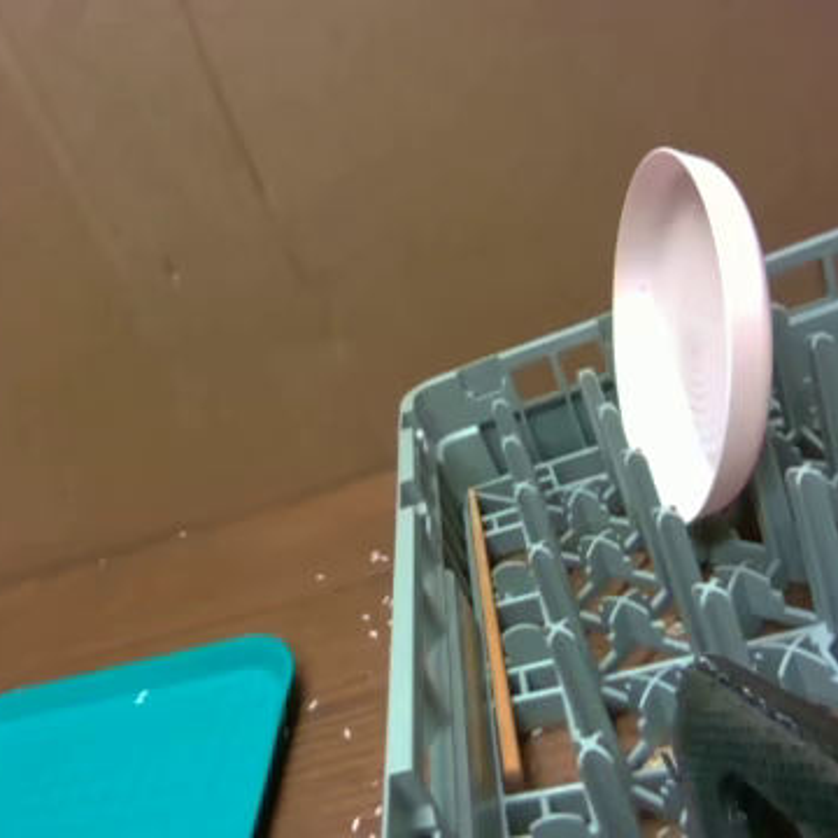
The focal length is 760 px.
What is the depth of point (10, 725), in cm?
54.9
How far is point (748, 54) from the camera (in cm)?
48.4
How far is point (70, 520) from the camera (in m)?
0.764
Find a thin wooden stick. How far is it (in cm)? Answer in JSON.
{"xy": [513, 771], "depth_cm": 30.4}
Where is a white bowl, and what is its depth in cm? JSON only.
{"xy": [694, 334], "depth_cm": 37.3}
